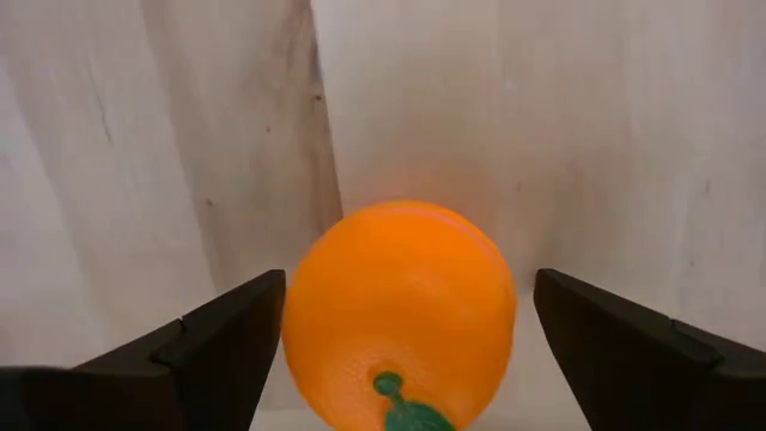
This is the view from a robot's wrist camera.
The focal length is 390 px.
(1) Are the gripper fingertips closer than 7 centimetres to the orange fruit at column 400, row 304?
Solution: Yes.
